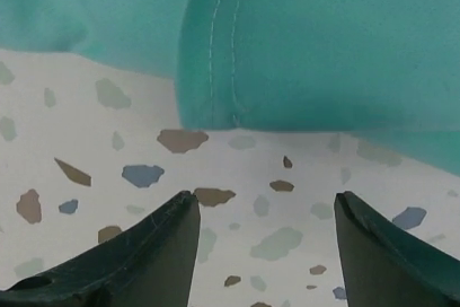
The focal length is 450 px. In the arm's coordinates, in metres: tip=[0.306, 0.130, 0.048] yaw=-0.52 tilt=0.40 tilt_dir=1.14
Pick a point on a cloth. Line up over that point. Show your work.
Cloth: at (430, 14)
Where the gripper would land: (269, 148)
Gap right in the picture ≈ 0.043 m
Gap up in the picture ≈ 0.063 m
Picture right, in the arm's axes = (cos(yaw), sin(yaw)) = (cos(-0.52), sin(-0.52)) = (0.868, -0.497)
Picture up, in the arm's axes = (-sin(yaw), cos(yaw)) = (0.497, 0.868)
Move = gap right × picture right + gap up × picture up = 0.043 × (0.868, -0.497) + 0.063 × (0.497, 0.868) = (0.069, 0.033) m
New position = tip + move = (0.306, 0.130) + (0.069, 0.033) = (0.375, 0.163) m
Length of the move = √(0.069² + 0.033²) = 0.076 m
Lined up already (within 0.02 m)? 0.076 ≥ 0.02, so no
